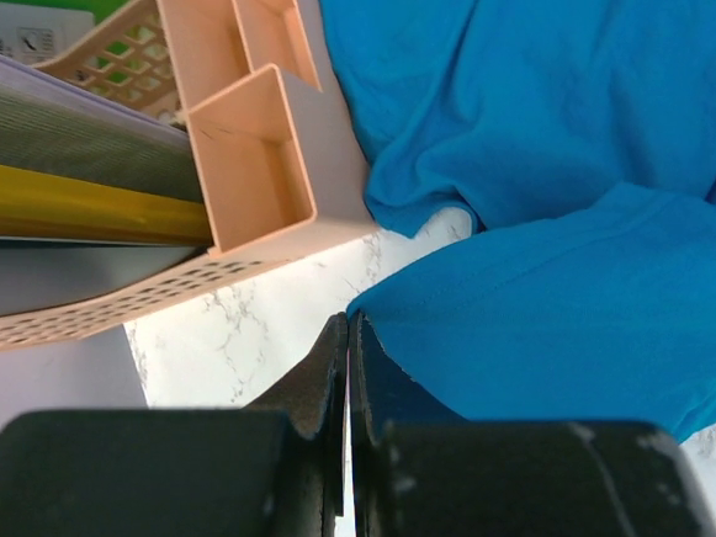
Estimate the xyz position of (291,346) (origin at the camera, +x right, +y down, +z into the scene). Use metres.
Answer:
(-0.048, 0.056, 0.344)

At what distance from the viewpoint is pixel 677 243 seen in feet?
0.729

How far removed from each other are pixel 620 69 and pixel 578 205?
0.072m

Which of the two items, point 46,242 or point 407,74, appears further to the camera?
point 407,74

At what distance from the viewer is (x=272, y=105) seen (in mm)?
281

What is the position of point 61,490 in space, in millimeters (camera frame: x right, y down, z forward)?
(-19, 14, 30)

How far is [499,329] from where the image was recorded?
0.771 ft

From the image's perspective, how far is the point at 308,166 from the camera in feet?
0.780

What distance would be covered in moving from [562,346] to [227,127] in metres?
0.224

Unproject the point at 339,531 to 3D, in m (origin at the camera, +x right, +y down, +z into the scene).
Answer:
(-0.003, 0.038, 0.069)

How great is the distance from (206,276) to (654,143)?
10.57 inches

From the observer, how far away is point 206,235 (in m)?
0.275

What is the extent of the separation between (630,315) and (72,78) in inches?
14.95

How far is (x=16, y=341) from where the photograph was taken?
0.364m

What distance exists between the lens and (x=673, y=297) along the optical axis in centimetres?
22.3

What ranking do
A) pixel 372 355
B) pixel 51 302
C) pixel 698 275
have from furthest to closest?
pixel 51 302 > pixel 698 275 > pixel 372 355

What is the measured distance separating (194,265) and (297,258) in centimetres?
7.8

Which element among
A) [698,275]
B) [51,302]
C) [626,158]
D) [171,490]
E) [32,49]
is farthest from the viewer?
[32,49]

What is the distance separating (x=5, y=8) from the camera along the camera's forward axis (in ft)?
0.970

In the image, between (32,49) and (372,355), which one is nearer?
(372,355)

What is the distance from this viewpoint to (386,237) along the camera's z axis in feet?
1.021

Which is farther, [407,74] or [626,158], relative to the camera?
[407,74]

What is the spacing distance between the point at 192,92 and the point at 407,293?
0.172 metres
